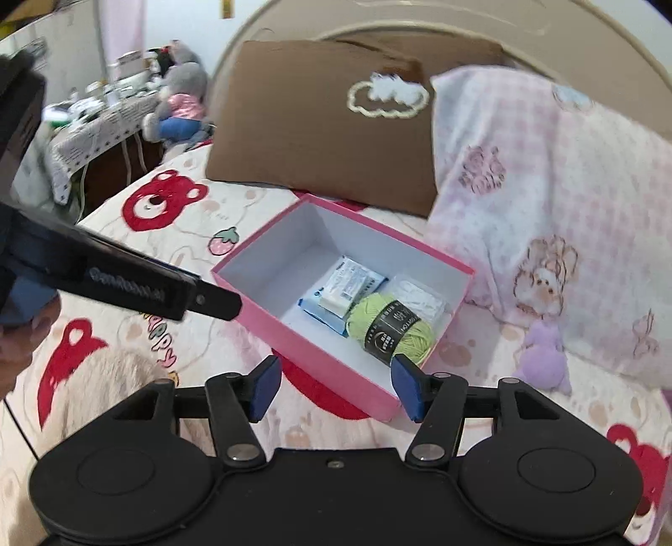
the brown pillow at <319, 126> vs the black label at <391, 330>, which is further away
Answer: brown pillow
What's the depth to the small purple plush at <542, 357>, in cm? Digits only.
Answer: 35.1
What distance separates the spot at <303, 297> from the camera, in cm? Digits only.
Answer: 45.5
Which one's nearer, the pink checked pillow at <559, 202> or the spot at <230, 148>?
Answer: pink checked pillow at <559, 202>
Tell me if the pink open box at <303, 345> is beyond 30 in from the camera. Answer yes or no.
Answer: no
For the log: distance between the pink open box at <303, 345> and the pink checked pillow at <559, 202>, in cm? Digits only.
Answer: 39.4
